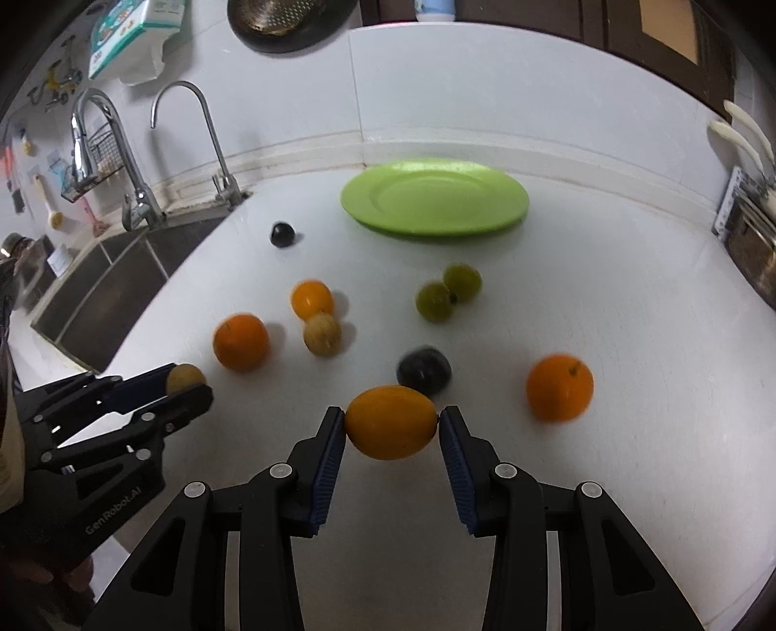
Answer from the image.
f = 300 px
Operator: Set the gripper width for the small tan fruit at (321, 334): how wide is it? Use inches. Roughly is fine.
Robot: 1 inch
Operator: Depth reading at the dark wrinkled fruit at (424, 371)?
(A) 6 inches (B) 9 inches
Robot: A
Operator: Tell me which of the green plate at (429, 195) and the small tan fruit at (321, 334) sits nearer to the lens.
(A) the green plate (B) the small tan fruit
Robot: B
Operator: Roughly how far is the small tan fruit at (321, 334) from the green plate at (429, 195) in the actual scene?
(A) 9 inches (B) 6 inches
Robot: A
